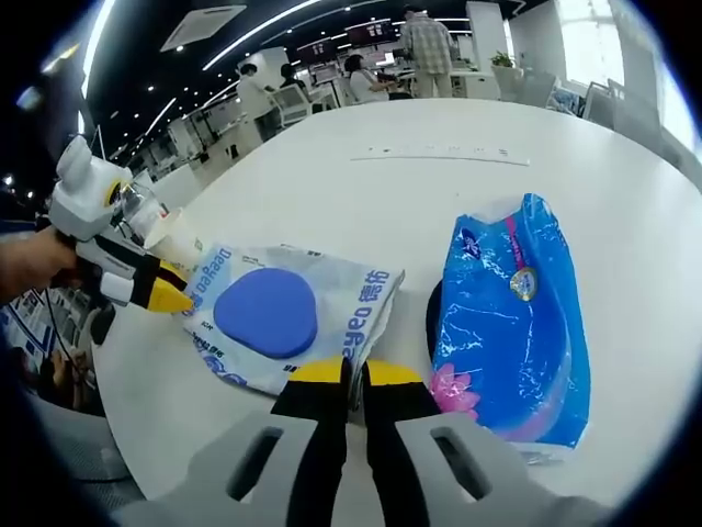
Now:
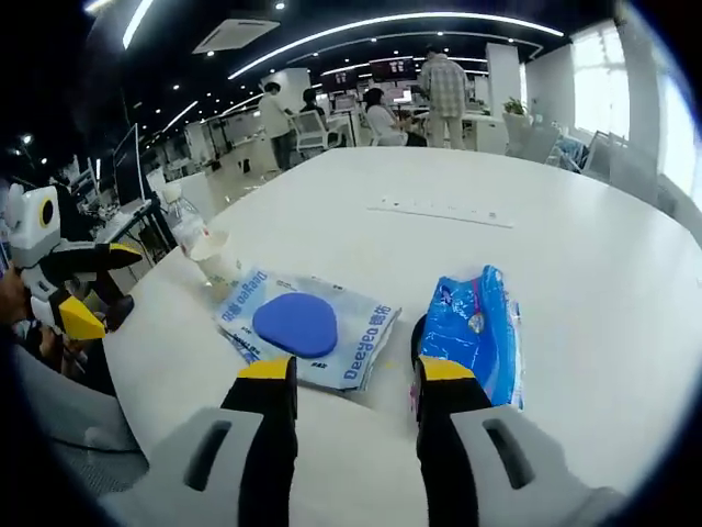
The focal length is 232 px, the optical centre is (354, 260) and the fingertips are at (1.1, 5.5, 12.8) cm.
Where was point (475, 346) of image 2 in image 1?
[526, 322]
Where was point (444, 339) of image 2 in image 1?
[475, 315]
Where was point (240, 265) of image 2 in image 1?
[201, 245]
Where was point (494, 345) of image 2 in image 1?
[559, 316]
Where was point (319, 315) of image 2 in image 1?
[292, 295]
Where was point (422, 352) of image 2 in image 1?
[442, 338]
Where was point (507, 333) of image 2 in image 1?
[575, 297]
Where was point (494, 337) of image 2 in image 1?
[558, 304]
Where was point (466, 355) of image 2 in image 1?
[513, 337]
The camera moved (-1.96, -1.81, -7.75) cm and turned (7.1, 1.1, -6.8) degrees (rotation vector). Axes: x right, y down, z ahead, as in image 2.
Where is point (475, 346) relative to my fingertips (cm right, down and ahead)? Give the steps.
In image 1: (526, 322)
Lens distortion: too large to triangulate
Depth by eye ≈ 16.0 cm
Right of the camera ≈ 9.7 cm
Down from the camera ≈ 7.0 cm
From the fingertips = (right, down, depth) - fingertips = (9.7, 7.0, 16.0) - (1.1, 5.5, 12.8) = (8.6, 1.5, 3.2) cm
Between the fingers? no
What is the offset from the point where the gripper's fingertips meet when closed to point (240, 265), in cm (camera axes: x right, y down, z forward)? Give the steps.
In image 1: (201, 245)
Lens distortion: too large to triangulate
Depth by eye ≈ 31.5 cm
Right of the camera ≈ -16.9 cm
Down from the camera ≈ 0.7 cm
From the fingertips = (right, down, depth) - fingertips = (-16.9, 0.7, 31.5) - (1.1, 5.5, 12.8) = (-18.0, -4.8, 18.7) cm
Between the fingers? no
